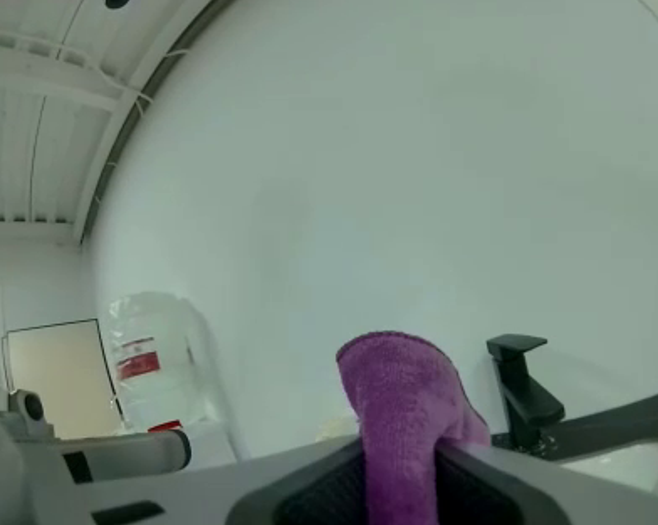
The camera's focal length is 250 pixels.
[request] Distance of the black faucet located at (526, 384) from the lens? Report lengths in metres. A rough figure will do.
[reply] ~0.23 m
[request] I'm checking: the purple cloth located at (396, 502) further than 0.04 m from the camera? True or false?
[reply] True
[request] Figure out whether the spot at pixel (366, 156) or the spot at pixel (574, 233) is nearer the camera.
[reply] The spot at pixel (574, 233)
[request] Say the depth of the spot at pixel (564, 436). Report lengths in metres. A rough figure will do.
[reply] ~0.22 m
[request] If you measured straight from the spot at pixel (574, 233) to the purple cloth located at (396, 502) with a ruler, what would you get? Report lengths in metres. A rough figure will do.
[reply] ~0.45 m
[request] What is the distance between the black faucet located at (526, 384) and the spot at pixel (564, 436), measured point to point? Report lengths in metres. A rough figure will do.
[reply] ~0.15 m
